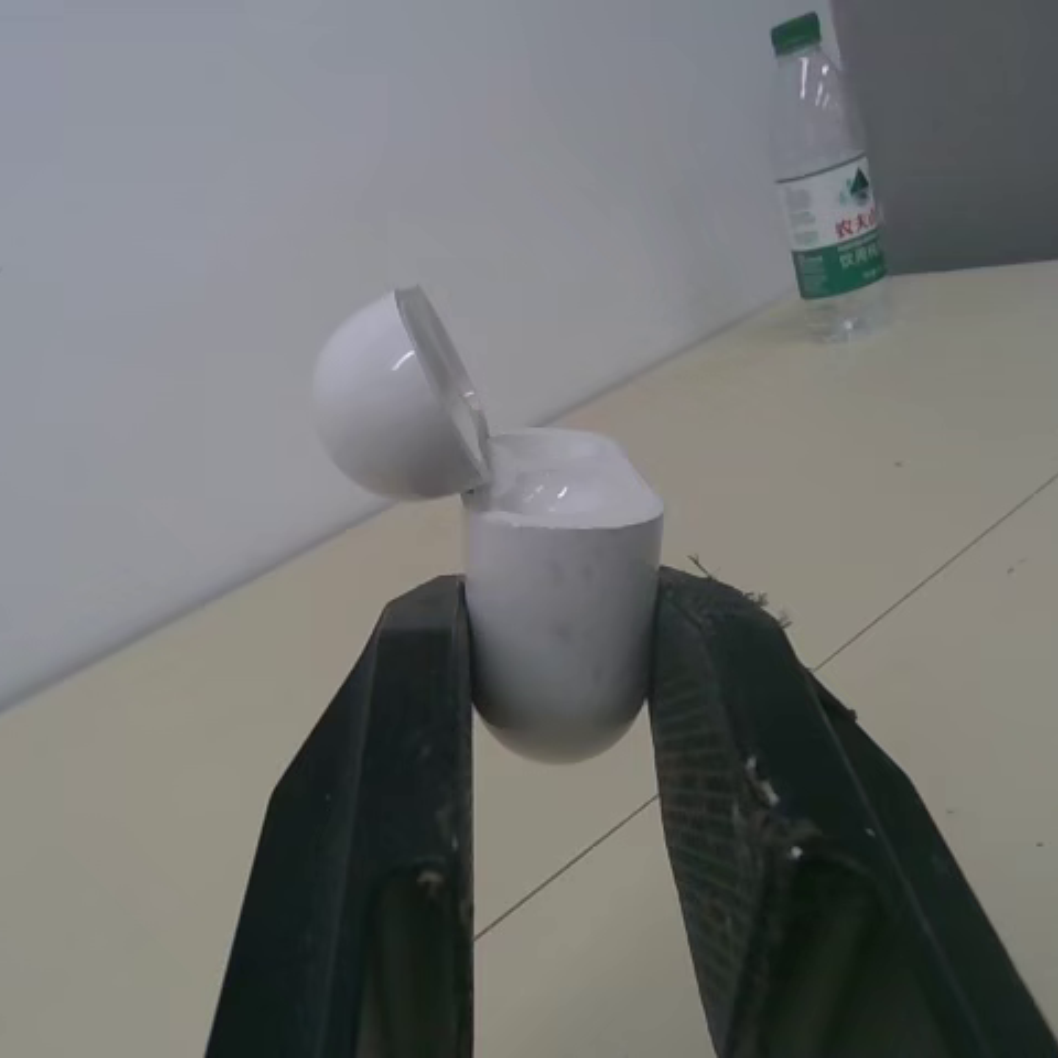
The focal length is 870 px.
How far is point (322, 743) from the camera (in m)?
0.07
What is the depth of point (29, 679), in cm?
58.7
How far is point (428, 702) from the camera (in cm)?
7.1
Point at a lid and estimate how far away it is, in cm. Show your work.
Pixel: (402, 424)
Opposite edges: (350, 318), (439, 495)
Apparent size = √((439 − 350)² + (495 − 318)²) = 198 px
Physical size ≈ 1.9 cm
Distance = focal length × physical size ÷ apparent size = 870 × 1.9 ÷ 198 = 8.3 cm
